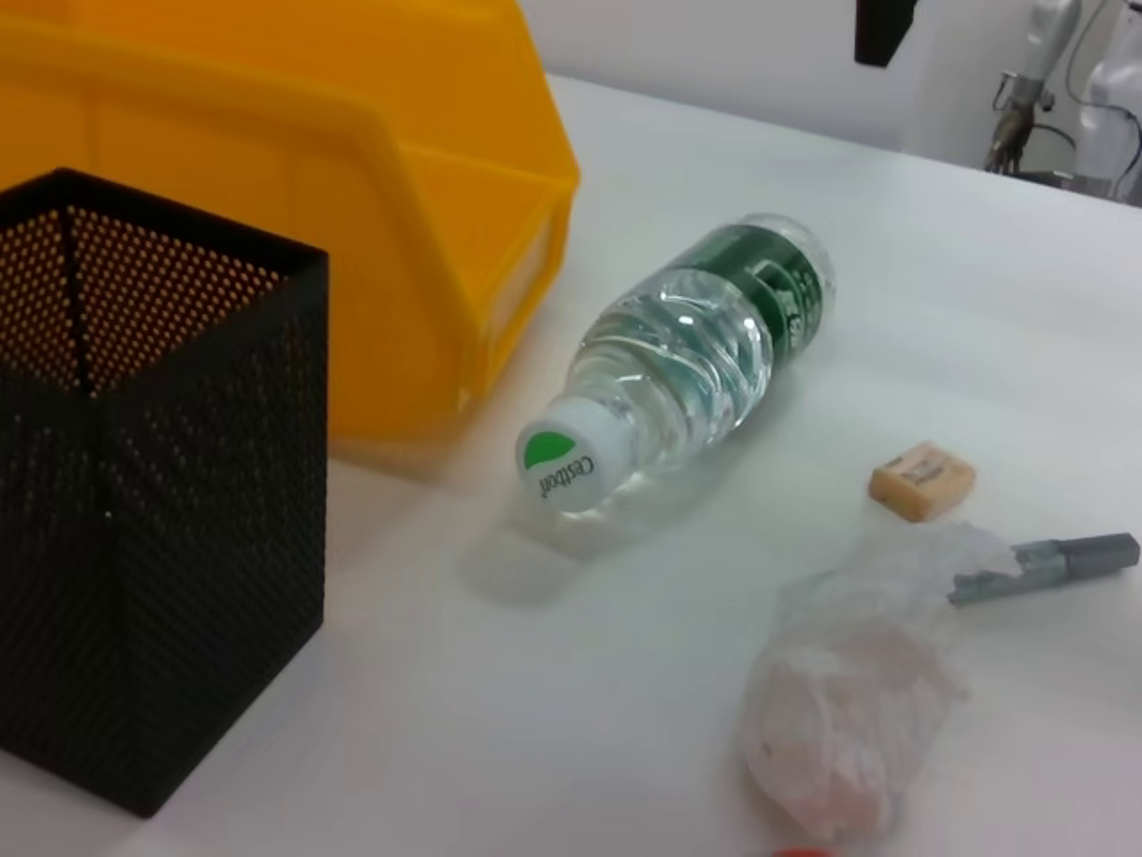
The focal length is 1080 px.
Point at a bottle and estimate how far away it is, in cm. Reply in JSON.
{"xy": [680, 357], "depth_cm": 34.2}
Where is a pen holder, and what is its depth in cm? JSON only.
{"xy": [165, 325], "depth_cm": 25.8}
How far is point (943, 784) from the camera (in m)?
0.279
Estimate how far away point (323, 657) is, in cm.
28.6
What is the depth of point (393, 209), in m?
0.303
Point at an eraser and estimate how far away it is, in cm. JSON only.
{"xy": [925, 481], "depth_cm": 37.1}
